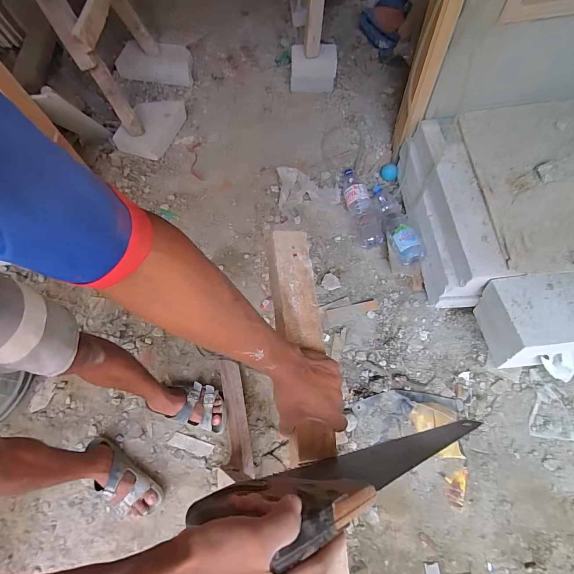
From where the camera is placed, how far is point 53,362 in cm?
57.4

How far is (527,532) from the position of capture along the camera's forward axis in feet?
2.72

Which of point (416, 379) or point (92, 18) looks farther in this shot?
point (92, 18)

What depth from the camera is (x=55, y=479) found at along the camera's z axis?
2.352 ft

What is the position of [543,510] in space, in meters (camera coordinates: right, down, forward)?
(0.655, 0.571, 0.841)

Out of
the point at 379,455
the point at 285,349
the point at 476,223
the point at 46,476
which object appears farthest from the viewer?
the point at 476,223

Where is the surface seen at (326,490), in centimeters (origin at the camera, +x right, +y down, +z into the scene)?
(3.9, 19.9, 32.2)

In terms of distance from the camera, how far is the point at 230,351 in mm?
343

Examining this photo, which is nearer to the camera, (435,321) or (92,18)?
(435,321)

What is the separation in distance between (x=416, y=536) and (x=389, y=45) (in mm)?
1940

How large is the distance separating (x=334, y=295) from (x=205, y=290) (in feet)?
2.88

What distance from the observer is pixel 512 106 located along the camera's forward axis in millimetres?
1047

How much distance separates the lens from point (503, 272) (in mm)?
887

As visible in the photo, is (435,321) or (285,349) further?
(435,321)

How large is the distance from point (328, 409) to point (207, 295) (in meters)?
0.23

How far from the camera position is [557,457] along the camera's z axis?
0.88m

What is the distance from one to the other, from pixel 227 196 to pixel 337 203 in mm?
444

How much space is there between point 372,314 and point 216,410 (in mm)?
573

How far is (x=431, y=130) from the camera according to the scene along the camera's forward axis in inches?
44.20

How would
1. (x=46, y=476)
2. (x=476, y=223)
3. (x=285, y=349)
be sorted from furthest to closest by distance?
(x=476, y=223)
(x=46, y=476)
(x=285, y=349)

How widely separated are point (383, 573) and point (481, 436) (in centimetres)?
44.1

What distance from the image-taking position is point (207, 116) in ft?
5.11

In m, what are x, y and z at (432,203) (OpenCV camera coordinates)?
(0.461, -0.264, 1.044)
